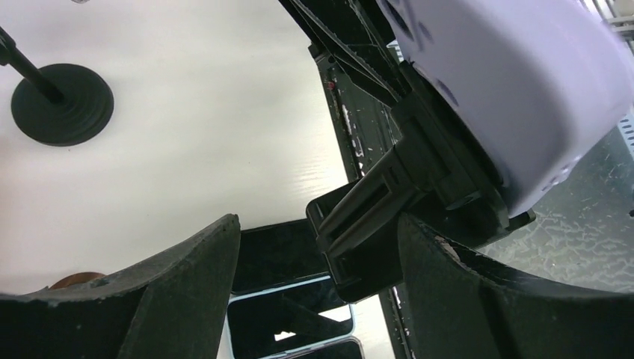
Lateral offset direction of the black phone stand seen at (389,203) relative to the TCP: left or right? Hmm, right.
